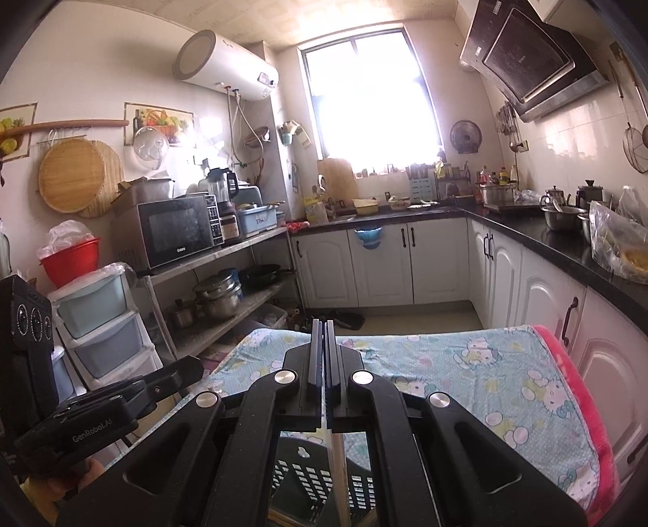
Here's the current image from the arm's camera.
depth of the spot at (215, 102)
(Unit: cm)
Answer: 154.3 centimetres
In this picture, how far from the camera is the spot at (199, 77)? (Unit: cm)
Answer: 114.2 centimetres
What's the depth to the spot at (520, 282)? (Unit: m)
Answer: 0.686 metres
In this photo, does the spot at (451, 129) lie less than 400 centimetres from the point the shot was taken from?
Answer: yes
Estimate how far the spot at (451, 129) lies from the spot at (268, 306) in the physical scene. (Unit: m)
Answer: 2.036 metres
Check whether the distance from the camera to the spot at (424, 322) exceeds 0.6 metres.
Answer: yes
